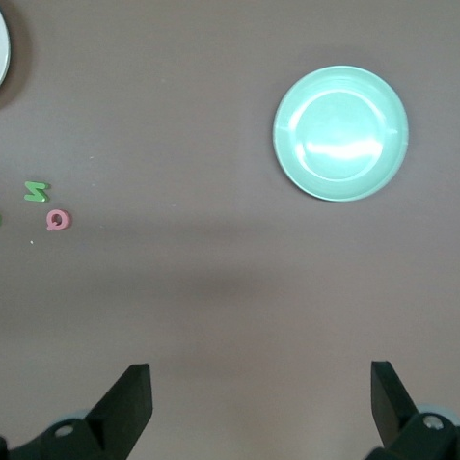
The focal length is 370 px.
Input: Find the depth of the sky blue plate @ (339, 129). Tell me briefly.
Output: In this image, the depth of the sky blue plate @ (339, 129) is roughly 567 millimeters.
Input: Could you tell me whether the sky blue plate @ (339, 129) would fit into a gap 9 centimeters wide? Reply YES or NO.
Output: NO
